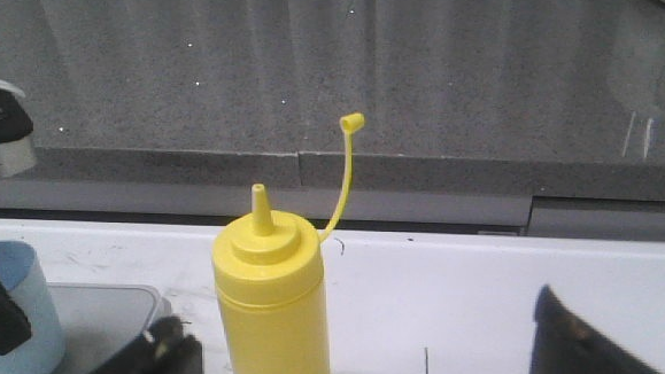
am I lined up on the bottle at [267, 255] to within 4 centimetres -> No
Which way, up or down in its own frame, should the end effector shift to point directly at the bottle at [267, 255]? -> Down
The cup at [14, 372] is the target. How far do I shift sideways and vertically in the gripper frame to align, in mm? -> Left: 215 millimetres; down: 156 millimetres
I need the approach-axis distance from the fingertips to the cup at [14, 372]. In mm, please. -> 197 millimetres
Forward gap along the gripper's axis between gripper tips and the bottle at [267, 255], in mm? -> 167 millimetres
